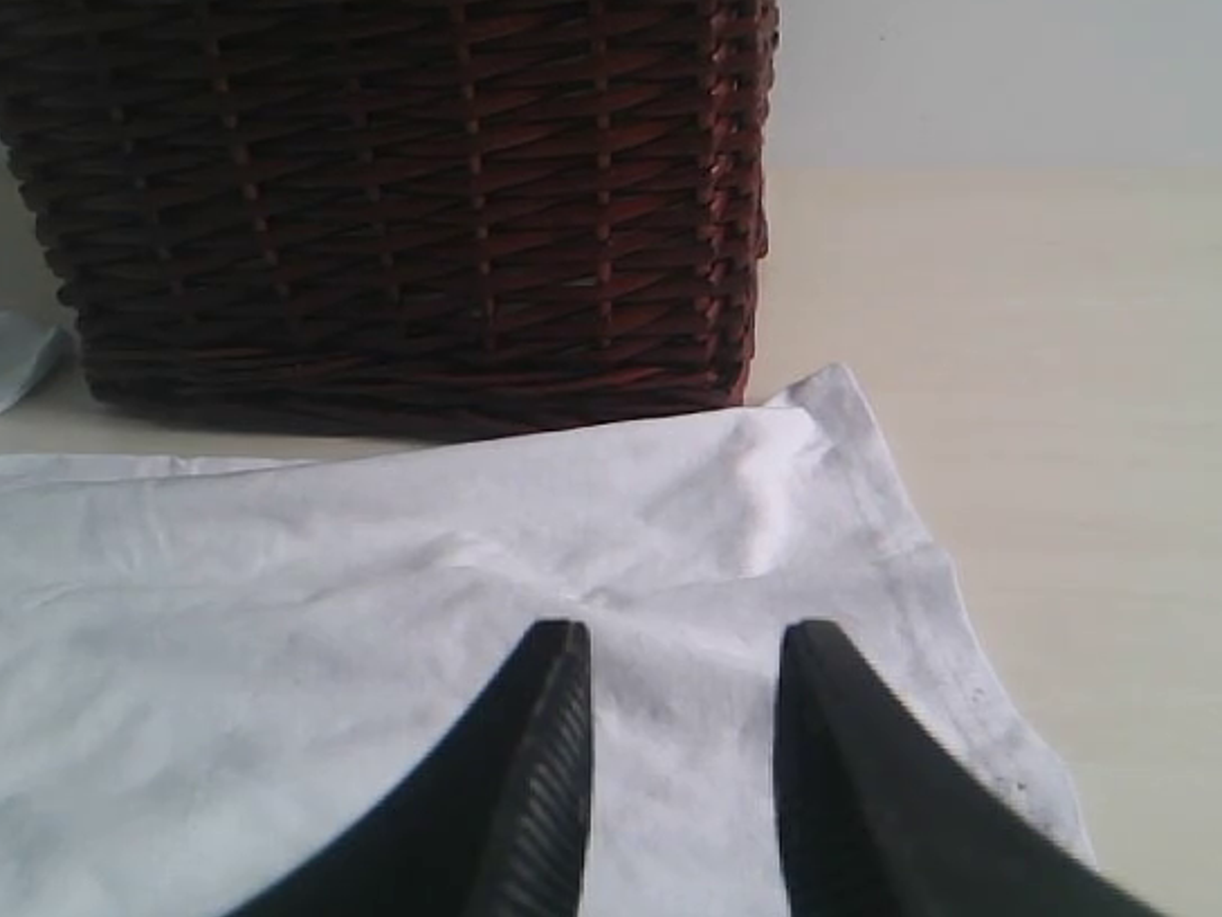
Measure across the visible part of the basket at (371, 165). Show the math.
True size ~ 26.8 cm
Opposite edges: (12, 166), (760, 166)
Size in the image = 760 - 12 = 748 px
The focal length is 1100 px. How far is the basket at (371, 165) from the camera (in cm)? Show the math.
Depth = focal length * true size / size in the image = 1100 * 26.8 / 748 = 39.4 cm
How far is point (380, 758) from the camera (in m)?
0.32
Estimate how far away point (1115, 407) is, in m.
0.48
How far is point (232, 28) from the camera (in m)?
0.36
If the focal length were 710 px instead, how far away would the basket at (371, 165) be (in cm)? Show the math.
Depth = focal length * true size / size in the image = 710 * 26.8 / 748 = 25.4 cm
